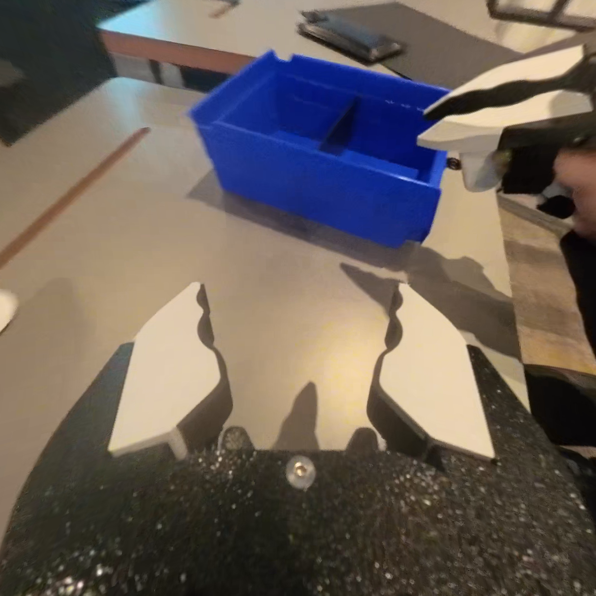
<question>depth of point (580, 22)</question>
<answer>154.8 centimeters</answer>
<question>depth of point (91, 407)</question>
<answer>6.5 centimeters</answer>
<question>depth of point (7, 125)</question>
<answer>61.7 centimeters</answer>
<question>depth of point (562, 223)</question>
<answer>137.2 centimeters</answer>
